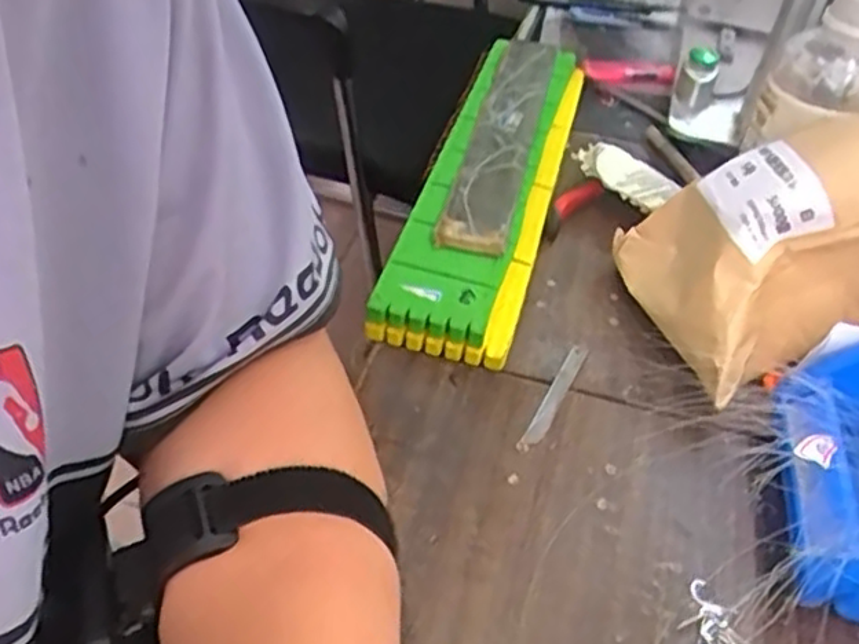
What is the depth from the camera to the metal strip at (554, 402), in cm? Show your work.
Edges: (583, 346), (526, 449)
True size parallel to the image plane: about 6.2 cm
Apparent size = sqrt((583 - 526)^2 + (449 - 346)^2) = 118 px
Focal length: about 830 px
Depth = focal length * true size / apparent size = 830 * 6.2 / 118 = 43.6 cm
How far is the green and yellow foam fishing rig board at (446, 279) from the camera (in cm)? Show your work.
Edges: (517, 43), (430, 356)
True size parallel to the image plane: about 22.4 cm
Apparent size = sqrt((517 - 430)^2 + (356 - 43)^2) = 325 px
Depth = focal length * true size / apparent size = 830 * 22.4 / 325 = 57.2 cm
